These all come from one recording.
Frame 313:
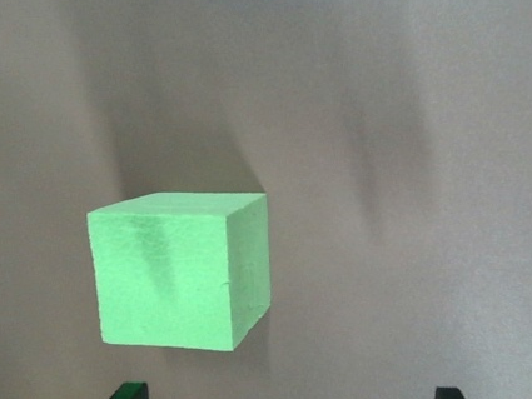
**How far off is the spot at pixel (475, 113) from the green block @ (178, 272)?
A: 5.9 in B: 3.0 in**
A

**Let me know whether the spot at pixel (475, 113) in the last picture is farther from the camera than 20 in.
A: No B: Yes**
A

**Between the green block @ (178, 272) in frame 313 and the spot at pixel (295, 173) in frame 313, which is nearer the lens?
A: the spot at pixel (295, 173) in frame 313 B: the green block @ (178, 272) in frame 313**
B

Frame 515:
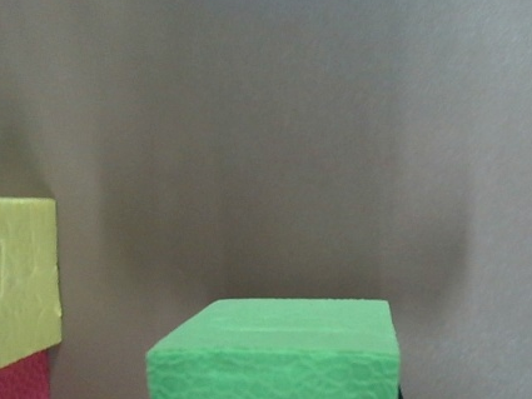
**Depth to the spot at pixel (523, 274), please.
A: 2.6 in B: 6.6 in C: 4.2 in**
B

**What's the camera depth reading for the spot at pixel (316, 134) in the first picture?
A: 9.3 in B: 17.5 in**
A

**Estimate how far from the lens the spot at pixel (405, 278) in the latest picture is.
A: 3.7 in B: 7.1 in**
B

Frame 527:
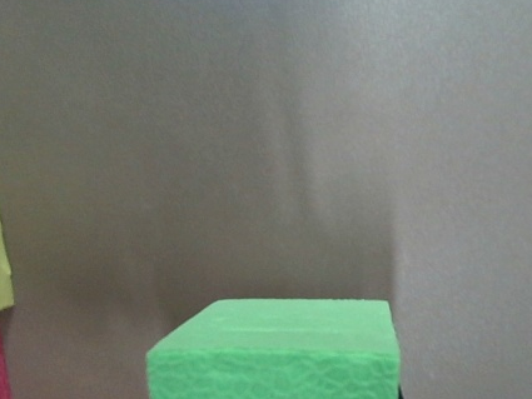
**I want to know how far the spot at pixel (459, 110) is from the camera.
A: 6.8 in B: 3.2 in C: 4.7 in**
A

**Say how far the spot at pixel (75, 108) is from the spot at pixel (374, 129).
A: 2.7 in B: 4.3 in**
B

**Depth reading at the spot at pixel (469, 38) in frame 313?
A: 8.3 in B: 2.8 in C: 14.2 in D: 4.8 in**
A

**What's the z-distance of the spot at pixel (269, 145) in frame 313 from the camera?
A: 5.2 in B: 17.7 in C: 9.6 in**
C

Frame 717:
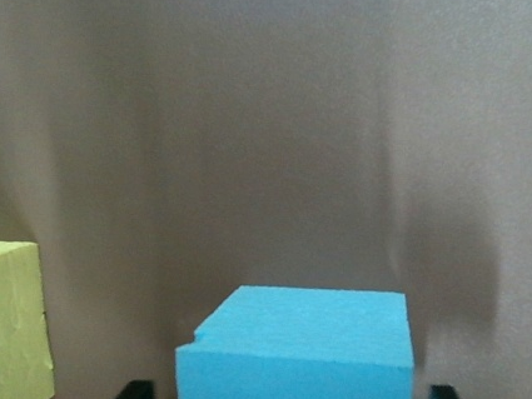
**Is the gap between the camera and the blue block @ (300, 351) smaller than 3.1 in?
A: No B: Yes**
A

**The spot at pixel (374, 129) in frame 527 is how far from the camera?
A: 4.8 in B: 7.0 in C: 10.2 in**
B

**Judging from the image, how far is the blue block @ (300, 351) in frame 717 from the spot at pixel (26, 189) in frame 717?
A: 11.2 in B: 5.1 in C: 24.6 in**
B

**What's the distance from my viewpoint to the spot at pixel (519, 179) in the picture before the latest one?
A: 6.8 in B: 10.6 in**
A

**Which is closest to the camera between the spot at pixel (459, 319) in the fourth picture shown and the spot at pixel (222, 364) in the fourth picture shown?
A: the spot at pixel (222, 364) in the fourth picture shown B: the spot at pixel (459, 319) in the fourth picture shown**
A

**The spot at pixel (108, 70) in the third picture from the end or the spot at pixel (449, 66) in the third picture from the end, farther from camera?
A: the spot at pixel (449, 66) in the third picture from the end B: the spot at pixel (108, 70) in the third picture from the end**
B

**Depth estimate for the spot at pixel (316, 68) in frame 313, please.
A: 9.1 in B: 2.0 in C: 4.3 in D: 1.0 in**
A

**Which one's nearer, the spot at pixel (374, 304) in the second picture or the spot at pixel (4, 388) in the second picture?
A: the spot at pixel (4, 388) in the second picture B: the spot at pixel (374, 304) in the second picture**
B

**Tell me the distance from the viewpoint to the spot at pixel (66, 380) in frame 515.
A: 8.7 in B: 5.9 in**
A

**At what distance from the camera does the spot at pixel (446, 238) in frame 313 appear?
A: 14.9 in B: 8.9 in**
B

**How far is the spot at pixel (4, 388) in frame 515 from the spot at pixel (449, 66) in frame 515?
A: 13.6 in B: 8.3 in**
B

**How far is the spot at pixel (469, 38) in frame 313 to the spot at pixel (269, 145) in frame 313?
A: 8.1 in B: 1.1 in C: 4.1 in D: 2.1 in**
C

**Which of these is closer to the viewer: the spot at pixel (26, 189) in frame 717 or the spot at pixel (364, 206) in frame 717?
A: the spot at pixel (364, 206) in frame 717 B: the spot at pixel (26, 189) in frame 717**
A

